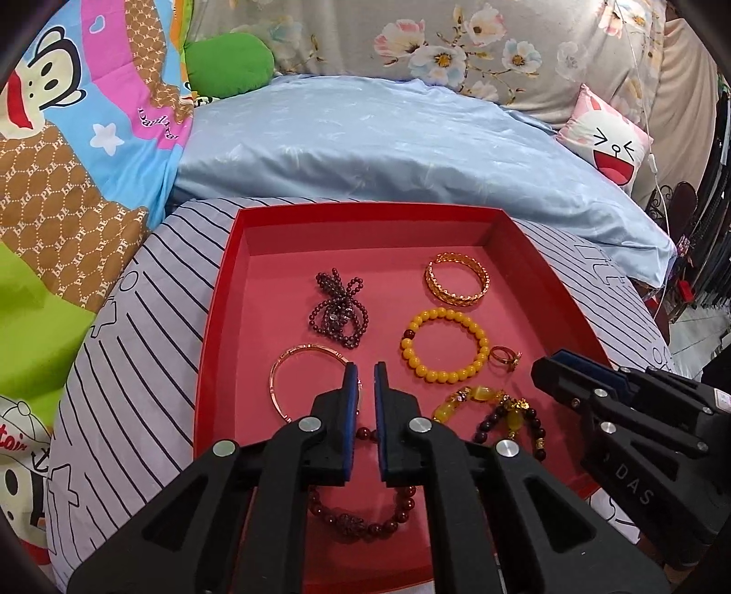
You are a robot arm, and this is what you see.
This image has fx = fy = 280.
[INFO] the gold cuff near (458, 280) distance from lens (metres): 0.237
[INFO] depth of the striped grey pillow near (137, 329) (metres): 0.170
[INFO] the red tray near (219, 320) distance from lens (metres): 0.147
